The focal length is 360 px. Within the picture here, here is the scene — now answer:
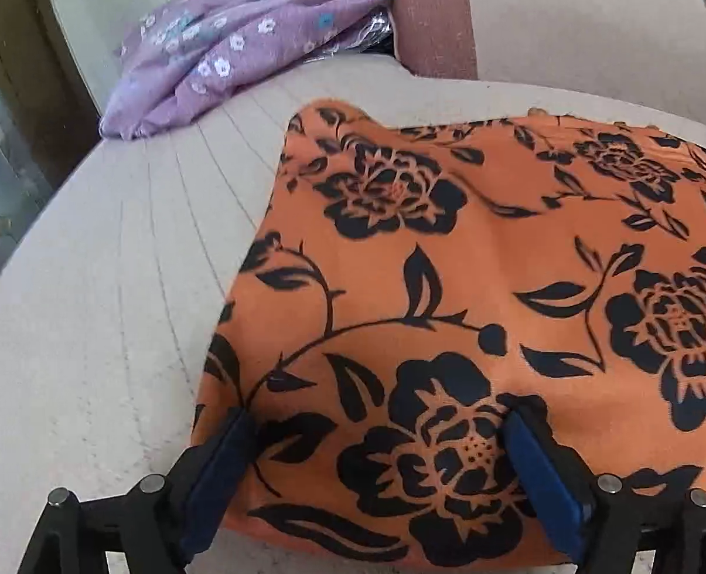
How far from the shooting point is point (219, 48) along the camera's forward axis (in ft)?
1.178

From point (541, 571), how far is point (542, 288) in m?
0.104

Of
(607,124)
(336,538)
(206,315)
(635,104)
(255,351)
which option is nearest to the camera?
(336,538)

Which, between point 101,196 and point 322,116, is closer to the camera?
point 322,116

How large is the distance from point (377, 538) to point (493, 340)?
0.242 feet

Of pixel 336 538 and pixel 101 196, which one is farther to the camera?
pixel 101 196

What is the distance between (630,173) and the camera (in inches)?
6.55

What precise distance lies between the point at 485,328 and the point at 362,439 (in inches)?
2.17

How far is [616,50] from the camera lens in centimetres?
29.1

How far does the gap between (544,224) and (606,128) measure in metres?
0.147

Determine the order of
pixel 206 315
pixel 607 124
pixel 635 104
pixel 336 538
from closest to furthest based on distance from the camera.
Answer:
pixel 336 538
pixel 206 315
pixel 607 124
pixel 635 104

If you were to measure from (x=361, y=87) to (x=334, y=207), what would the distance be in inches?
10.51

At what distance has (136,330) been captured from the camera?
18.4 centimetres

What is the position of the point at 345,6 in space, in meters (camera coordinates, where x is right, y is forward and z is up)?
(-0.016, 0.366, 0.367)

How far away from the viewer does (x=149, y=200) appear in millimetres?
286

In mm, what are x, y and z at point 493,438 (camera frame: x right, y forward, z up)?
(44, 99, -47)

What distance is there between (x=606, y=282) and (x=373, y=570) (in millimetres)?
139

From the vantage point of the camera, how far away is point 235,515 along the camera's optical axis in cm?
9.5

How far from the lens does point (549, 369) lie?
10.2cm

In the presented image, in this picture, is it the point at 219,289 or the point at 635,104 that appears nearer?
the point at 219,289

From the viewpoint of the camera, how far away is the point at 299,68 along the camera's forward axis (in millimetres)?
409

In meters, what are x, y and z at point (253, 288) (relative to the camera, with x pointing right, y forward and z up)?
(-0.041, 0.147, 0.000)

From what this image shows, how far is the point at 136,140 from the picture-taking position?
40.8cm
